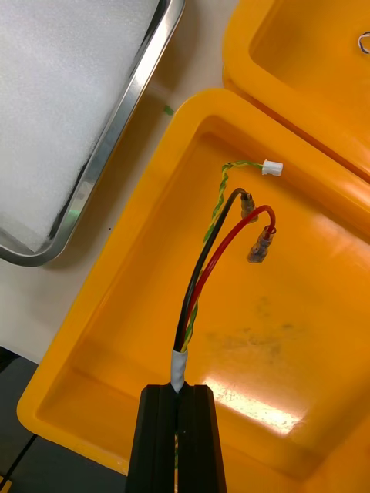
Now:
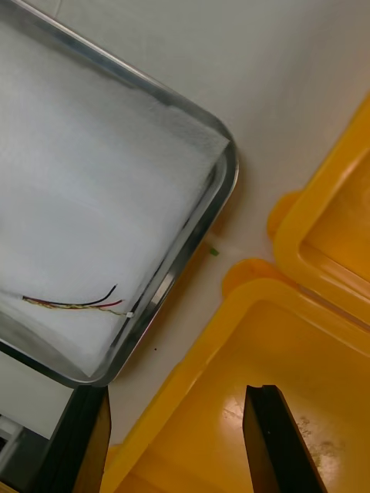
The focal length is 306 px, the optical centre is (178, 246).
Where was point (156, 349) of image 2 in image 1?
[109, 228]
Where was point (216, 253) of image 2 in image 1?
[171, 111]
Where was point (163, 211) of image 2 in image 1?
[113, 57]
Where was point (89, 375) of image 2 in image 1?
[34, 250]
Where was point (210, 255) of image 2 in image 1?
[164, 114]
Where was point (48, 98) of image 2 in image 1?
out of view
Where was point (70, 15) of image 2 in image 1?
out of view
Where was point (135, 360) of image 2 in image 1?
[87, 243]
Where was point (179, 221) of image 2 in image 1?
[131, 67]
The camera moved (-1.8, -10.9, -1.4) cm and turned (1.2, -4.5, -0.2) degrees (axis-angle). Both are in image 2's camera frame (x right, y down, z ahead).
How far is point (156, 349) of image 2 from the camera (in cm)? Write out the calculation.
Match in image 1: (109, 228)
Lens distortion: small
Without the rotation = (109, 228) rotated by (-1.2, 4.5, 0.2) degrees = (134, 234)
Shift in y = 234 - 349 = -115 px
Pixels from centre = 234 - 246 = -12 px
Depth = (focal length · move down - pixels from centre · move ahead) / shift = (306 · (-10.9) - (-12) · (-1.4)) / (-115) = (-3335.4 - 16.8) / (-115) = -3352.2 / (-115) = 29.1 cm
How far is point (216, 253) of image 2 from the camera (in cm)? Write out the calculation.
Match in image 1: (171, 111)
Lens distortion: small
Without the rotation = (171, 111) rotated by (-1.2, 4.5, 0.2) degrees = (195, 118)
Shift in y = 118 - 253 = -135 px
Pixels from centre = 118 - 246 = -128 px
Depth = (focal length · move down - pixels from centre · move ahead) / shift = (306 · (-10.9) - (-128) · (-1.4)) / (-135) = (-3335.4 - 179.2) / (-135) = -3514.6 / (-135) = 26.0 cm
